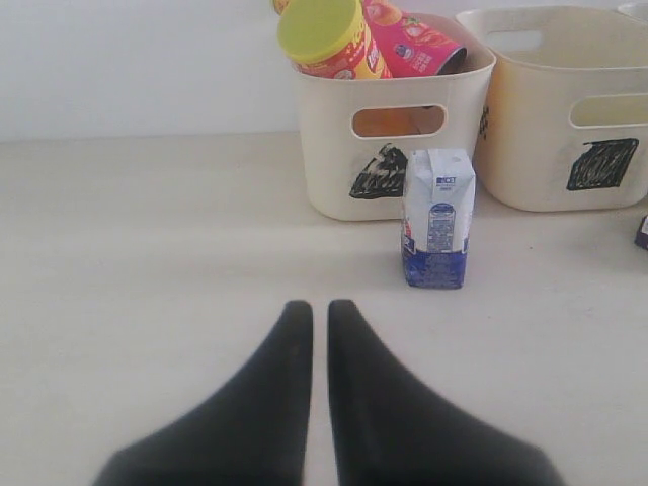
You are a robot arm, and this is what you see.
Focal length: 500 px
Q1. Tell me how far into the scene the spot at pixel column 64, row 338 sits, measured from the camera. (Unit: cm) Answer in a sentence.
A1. The scene depth at the spot at pixel column 64, row 338 is 37 centimetres.

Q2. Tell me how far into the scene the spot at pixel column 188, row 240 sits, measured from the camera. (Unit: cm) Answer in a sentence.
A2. The scene depth at the spot at pixel column 188, row 240 is 48 centimetres.

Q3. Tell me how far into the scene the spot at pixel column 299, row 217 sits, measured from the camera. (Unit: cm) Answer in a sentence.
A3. The scene depth at the spot at pixel column 299, row 217 is 50 centimetres.

